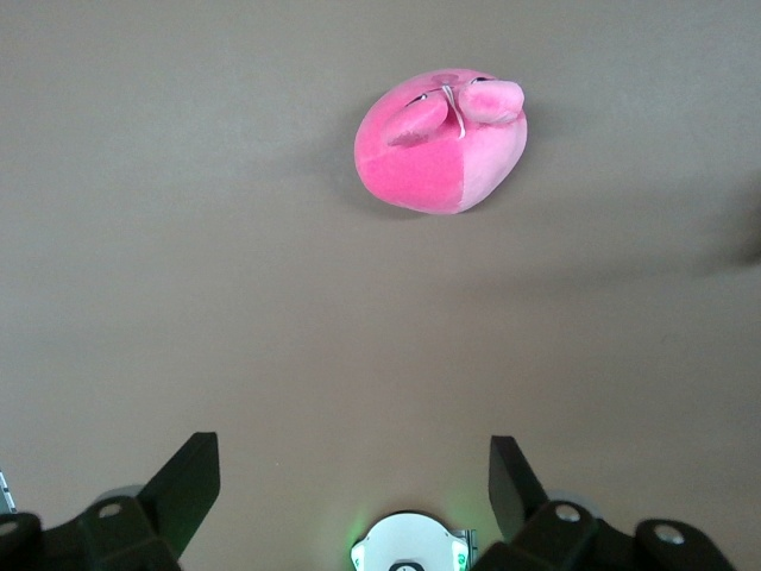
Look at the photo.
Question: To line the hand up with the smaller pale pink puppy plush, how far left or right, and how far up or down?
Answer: 57 mm right and 172 mm up, roughly.

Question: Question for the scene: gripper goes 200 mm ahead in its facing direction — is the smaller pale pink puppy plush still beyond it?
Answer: yes

